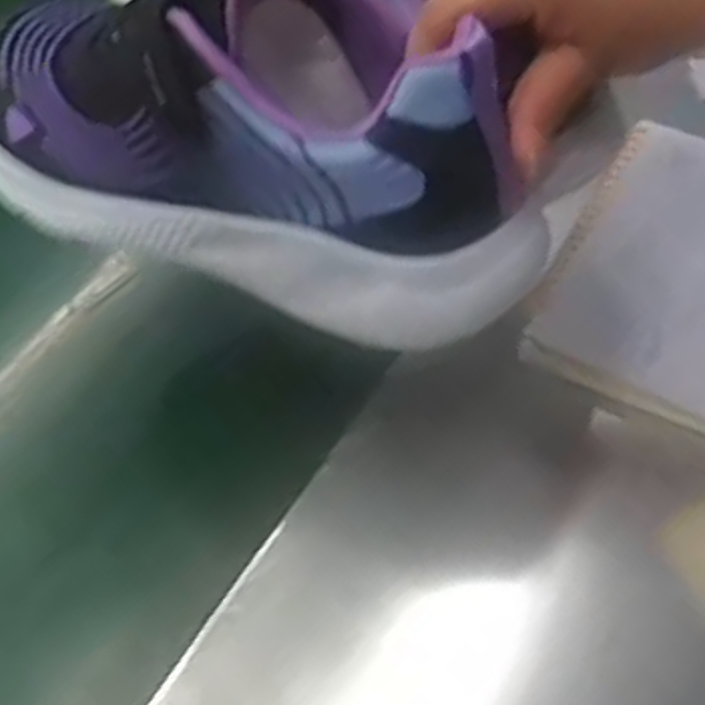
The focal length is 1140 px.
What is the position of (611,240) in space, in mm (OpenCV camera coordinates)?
(114, -50, 491)

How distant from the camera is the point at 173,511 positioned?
1.615ft

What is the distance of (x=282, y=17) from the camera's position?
381mm

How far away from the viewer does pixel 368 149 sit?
34.2cm

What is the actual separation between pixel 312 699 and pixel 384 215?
0.557 ft

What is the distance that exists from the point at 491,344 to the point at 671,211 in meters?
0.107

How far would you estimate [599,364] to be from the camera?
0.465 meters

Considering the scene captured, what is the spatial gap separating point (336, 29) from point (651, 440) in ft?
0.669

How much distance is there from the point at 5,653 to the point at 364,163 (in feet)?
0.785

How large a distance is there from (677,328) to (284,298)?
0.175 meters

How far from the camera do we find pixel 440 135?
343 millimetres

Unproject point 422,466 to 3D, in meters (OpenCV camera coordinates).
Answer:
(0.029, 0.045, 0.460)

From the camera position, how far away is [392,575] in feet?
1.414

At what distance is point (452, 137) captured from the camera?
0.345m

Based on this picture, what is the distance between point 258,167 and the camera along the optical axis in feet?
1.185

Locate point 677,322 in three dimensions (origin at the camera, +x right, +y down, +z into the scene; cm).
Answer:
(13.7, -1.3, 46.9)

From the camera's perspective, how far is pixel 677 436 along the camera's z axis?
17.74 inches

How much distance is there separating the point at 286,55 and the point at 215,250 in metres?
0.071
